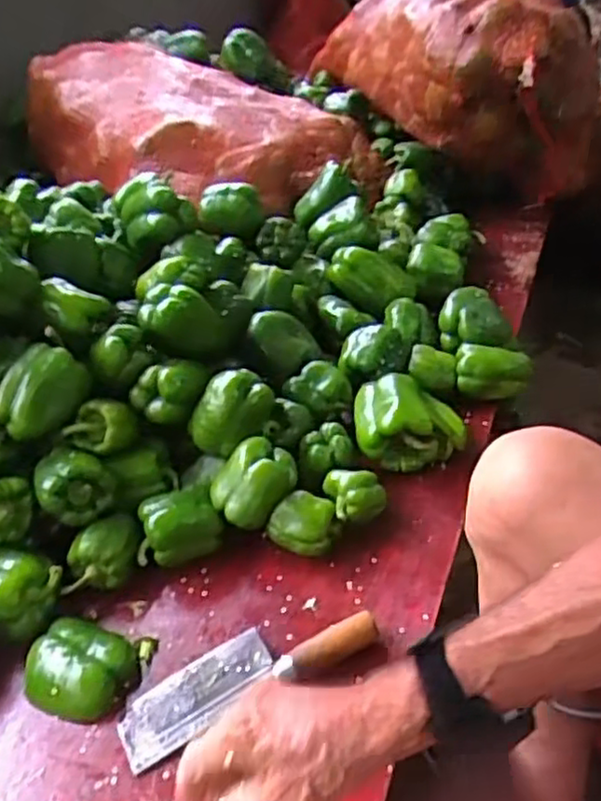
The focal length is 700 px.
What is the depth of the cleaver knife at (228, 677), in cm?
59.2
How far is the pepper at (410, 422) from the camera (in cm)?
79.1
